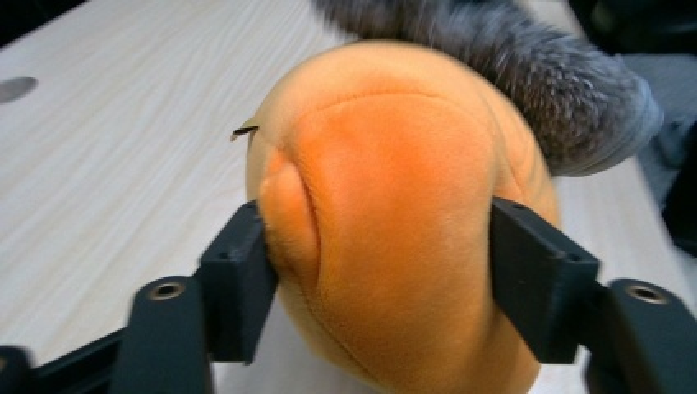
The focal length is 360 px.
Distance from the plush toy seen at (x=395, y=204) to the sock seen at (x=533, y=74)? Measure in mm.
78 millimeters
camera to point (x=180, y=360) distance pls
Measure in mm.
51 millimeters
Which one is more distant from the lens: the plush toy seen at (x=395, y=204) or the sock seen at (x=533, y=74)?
The sock
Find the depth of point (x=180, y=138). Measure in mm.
266 millimeters
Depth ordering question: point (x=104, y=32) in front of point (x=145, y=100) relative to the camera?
No
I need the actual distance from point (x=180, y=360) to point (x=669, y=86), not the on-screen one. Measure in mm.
1834 millimeters
